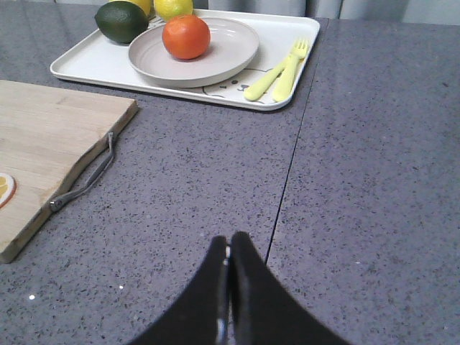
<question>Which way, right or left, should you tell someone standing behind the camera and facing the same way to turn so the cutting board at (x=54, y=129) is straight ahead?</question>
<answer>Left.</answer>
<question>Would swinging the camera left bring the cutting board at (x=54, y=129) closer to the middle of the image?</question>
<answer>Yes.</answer>
